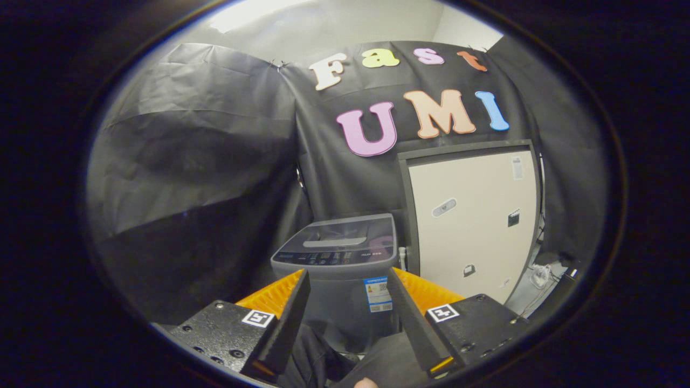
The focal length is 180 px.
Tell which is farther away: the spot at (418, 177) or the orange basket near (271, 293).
the spot at (418, 177)

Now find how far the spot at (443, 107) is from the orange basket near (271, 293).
~76.4cm

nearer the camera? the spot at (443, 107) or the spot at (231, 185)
the spot at (231, 185)

